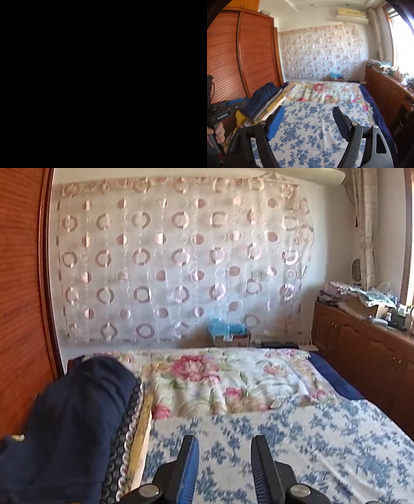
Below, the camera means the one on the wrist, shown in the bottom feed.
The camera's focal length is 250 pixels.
[INFO] the spot at (114, 281) camera range (m): 1.94
[INFO] camera range to the pink-flowered quilt at pixel (229, 381) (m): 1.16
[INFO] the dark navy garment at pixel (73, 426) observed depth (m): 0.27
[INFO] depth of the bed at pixel (310, 455) (m): 0.36
[INFO] the spot at (304, 332) distance from viewpoint (m): 2.29
[INFO] the spot at (156, 240) observed depth (m): 1.90
